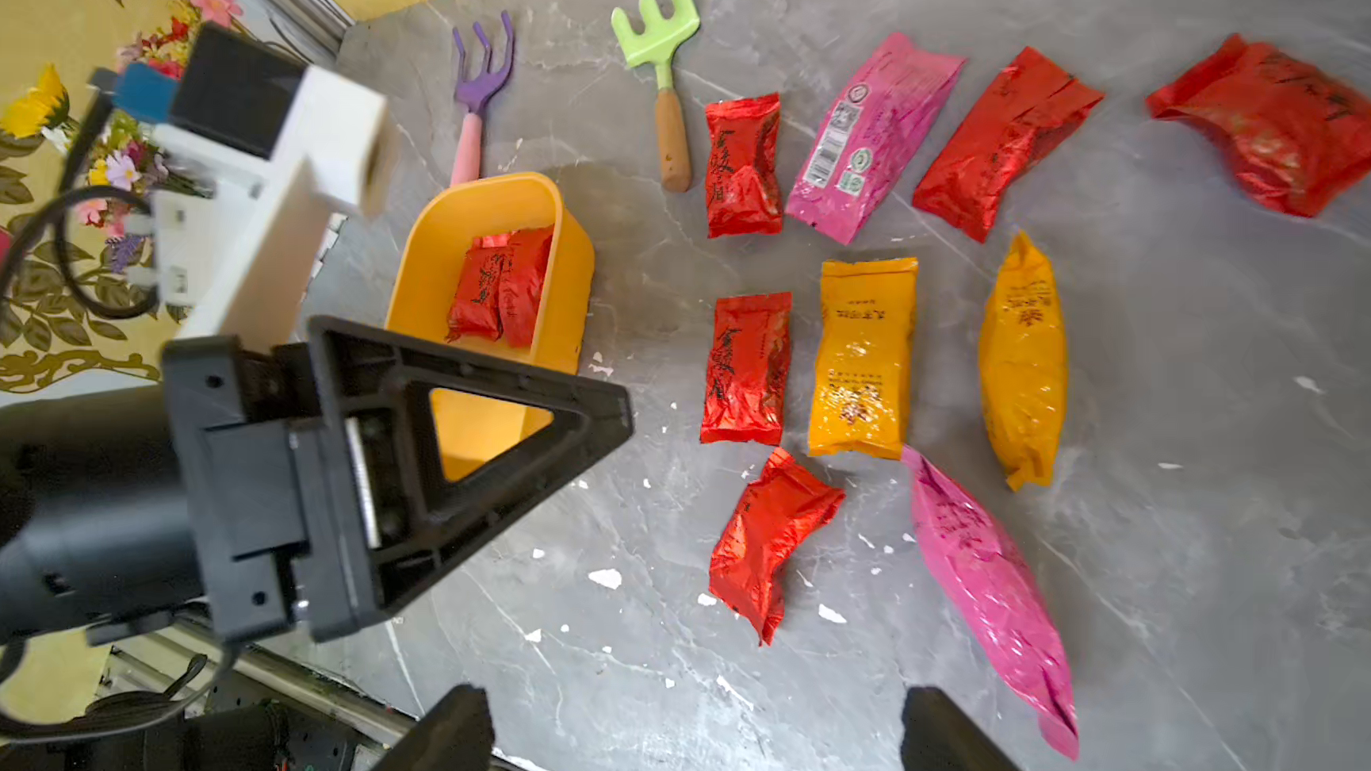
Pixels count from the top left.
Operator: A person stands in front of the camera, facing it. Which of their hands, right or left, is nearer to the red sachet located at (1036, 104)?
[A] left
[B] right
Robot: [A] left
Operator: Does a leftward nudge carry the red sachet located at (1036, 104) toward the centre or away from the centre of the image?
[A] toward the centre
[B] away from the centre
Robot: [A] toward the centre
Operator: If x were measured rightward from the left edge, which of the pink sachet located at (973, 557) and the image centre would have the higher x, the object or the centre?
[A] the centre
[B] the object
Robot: [B] the object
